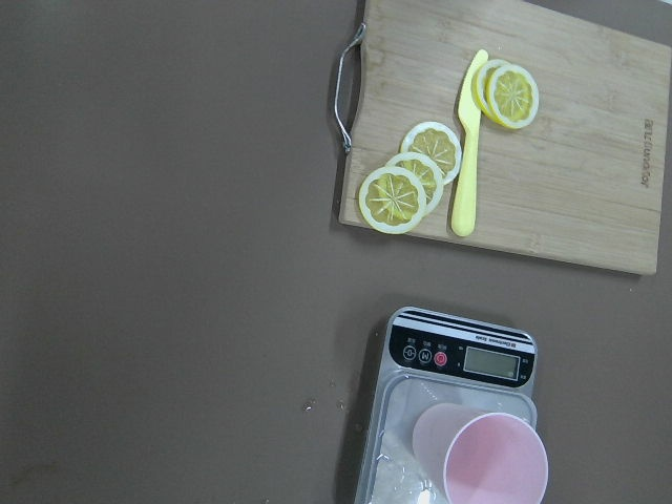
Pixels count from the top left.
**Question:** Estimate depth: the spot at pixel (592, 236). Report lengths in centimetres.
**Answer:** 47.2 centimetres

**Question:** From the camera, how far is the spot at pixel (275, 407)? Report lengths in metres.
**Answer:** 0.406 metres

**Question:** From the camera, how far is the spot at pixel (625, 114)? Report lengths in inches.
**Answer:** 19.2 inches

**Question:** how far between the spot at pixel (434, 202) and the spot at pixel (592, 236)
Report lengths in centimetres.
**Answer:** 17.3 centimetres

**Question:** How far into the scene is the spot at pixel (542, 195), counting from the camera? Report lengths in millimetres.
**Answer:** 460 millimetres

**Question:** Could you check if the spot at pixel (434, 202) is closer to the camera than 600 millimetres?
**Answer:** Yes

